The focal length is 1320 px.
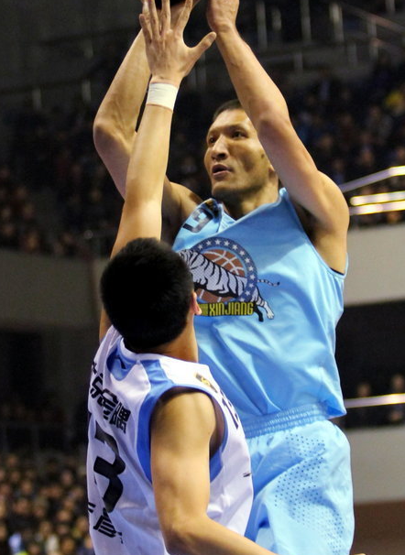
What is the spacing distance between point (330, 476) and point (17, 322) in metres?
17.9

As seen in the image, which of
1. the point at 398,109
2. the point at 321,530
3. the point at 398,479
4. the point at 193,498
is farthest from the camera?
the point at 398,109

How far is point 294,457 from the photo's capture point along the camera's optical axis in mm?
4182

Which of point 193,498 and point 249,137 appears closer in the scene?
point 193,498

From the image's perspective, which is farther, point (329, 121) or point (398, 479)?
point (329, 121)

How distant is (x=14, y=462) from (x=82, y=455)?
65.6 inches

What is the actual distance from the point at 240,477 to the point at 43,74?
2365cm

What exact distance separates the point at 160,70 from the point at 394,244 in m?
15.0

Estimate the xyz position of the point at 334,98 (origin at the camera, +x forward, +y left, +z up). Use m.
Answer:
(22.42, -2.25, 3.04)

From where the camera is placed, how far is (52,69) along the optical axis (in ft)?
85.5

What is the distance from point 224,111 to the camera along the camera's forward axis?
457 cm

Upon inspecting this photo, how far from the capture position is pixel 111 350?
123 inches

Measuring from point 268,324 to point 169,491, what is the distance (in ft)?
5.12

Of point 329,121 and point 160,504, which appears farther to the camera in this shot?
point 329,121

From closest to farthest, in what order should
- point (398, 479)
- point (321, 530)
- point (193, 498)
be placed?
point (193, 498), point (321, 530), point (398, 479)

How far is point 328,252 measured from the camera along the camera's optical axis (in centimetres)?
438

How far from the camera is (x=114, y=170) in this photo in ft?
13.8

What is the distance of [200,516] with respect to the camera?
8.80 feet

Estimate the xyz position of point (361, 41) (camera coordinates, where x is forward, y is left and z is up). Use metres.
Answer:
(23.62, -2.84, 4.22)

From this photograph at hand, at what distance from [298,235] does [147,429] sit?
1555mm

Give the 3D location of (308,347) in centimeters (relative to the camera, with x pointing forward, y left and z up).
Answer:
(422, -34, -22)

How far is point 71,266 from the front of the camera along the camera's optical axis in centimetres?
2200

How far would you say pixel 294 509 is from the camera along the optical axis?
13.5 ft
